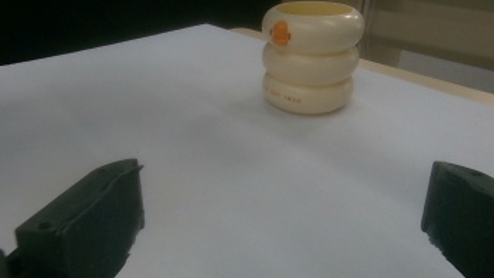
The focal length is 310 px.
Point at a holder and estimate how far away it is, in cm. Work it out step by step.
Location: (312, 48)
Edge pixels: (262, 58), (358, 58)
Apparent span = 358 − 262 = 96 px
True span ≈ 9.7 cm
Depth = focal length × true span / apparent span = 310 × 9.7 / 96 = 31.3 cm
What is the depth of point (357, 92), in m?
0.378
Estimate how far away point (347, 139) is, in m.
0.293
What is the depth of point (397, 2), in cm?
154.6
